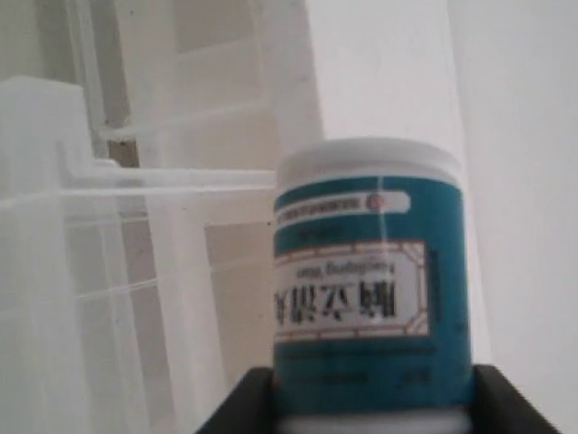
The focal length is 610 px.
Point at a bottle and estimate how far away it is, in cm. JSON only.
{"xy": [372, 355], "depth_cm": 9.9}
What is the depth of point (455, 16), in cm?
42.8
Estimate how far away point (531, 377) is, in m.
0.427
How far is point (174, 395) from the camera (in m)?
0.237
